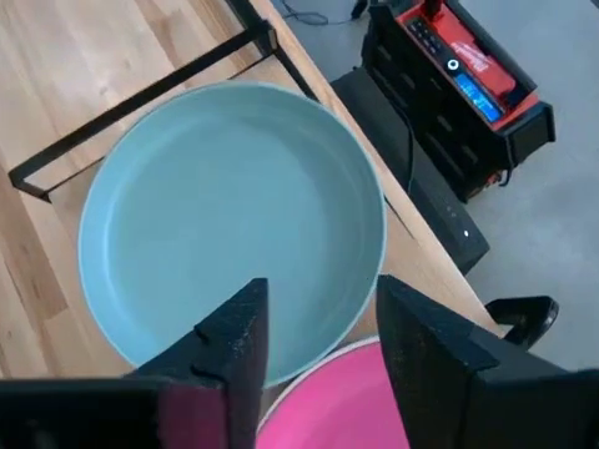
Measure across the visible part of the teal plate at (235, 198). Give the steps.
Actual size ≈ 18.6 cm
Edges: (86, 206), (384, 254)
Size in the image = sqrt((384 - 86)^2 + (254 - 206)^2) = 302 px
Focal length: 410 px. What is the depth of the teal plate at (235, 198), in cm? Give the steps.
Depth = focal length * actual size / size in the image = 410 * 18.6 / 302 = 25.3 cm
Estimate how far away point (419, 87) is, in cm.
106.0
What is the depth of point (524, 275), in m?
1.206
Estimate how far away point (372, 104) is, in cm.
84.0
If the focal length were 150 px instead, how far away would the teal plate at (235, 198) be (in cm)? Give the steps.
Depth = focal length * actual size / size in the image = 150 * 18.6 / 302 = 9.2 cm
